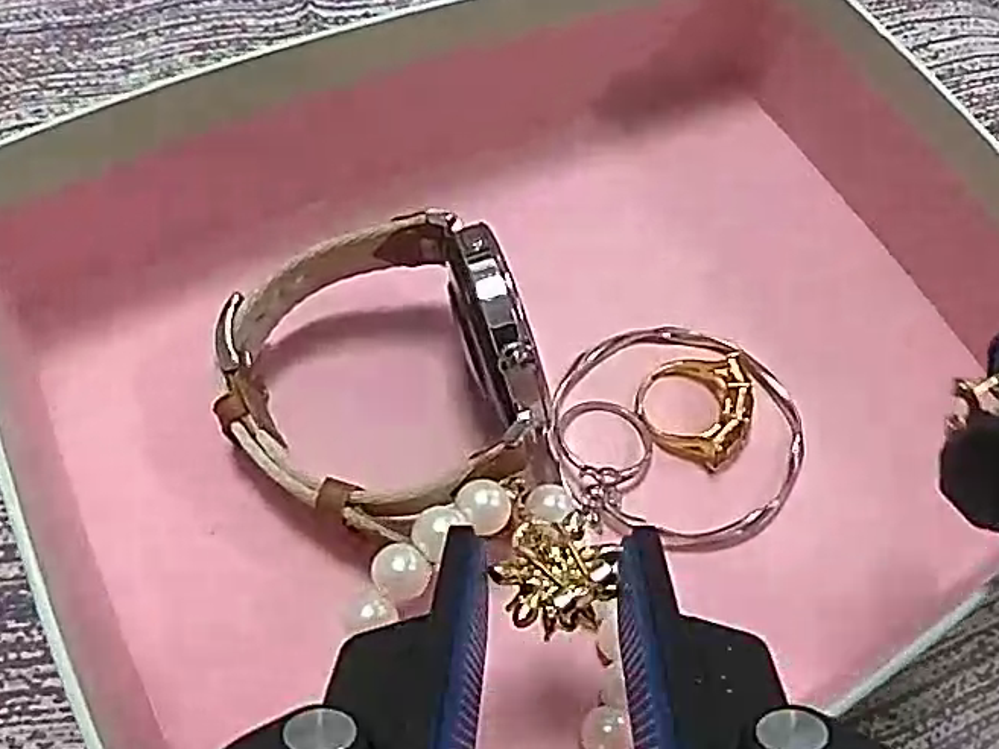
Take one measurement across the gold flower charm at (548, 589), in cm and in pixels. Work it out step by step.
Actual span ~ 1.6 cm
Endpoints: (527, 626), (585, 528)
Apparent span = sqrt((585 - 527)**2 + (626 - 528)**2) = 114 px
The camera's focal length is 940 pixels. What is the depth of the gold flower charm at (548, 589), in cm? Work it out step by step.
Distance = focal length * actual span / apparent span = 940 * 1.6 / 114 = 13.2 cm
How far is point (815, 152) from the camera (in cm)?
23.6
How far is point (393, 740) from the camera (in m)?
0.08
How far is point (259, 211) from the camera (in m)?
0.20
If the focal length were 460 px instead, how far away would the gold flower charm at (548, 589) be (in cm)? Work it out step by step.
Distance = focal length * actual span / apparent span = 460 * 1.6 / 114 = 6.5 cm
